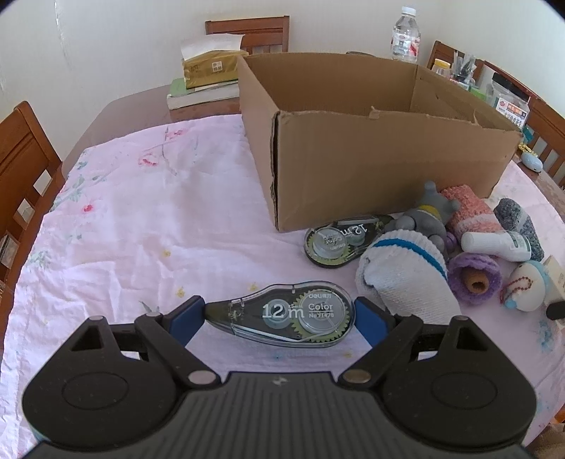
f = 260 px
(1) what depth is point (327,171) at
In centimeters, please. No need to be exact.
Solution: 18 centimeters
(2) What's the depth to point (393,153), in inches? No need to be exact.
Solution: 7 inches
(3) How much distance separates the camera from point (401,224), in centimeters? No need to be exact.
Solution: 18 centimeters
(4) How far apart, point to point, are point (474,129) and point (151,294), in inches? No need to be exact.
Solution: 11 inches
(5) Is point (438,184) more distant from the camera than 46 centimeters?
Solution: no
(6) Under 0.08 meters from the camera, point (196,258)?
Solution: no
